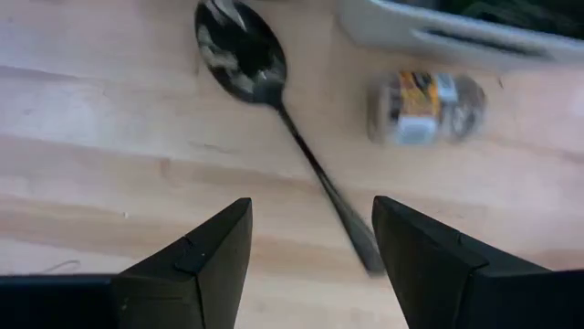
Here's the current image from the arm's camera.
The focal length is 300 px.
Q: How much jaw opening does the small jar require?
A: I'd say 0.038 m.
Q: Can you tell how far the small jar is from the camera?
A: About 0.150 m.
Q: how far is it the small jar near (424, 105) to the dark spoon near (242, 55)
A: Just about 0.103 m.
Q: Can you tell how far the dark spoon is from the camera?
A: I'd estimate 0.169 m.
